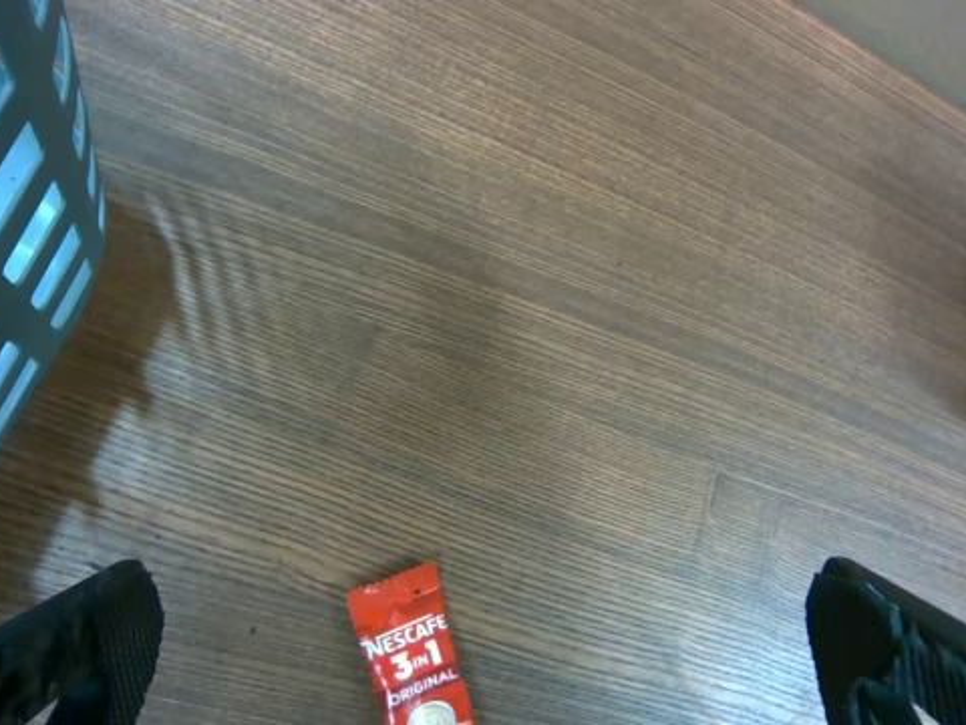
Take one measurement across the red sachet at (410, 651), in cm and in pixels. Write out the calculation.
Physical span ≈ 3.0 cm
Edges: (368, 662), (452, 642)
Span in the image = √((452 − 368)² + (662 − 642)²) = 86 px
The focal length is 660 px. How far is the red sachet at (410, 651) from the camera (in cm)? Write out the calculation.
Depth = focal length × physical span ÷ span in the image = 660 × 3.0 ÷ 86 = 23.0 cm
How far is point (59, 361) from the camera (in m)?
0.222
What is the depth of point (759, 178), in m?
0.342
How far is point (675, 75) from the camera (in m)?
0.339
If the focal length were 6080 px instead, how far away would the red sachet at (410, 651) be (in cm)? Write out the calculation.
Depth = focal length × physical span ÷ span in the image = 6080 × 3.0 ÷ 86 = 212.1 cm
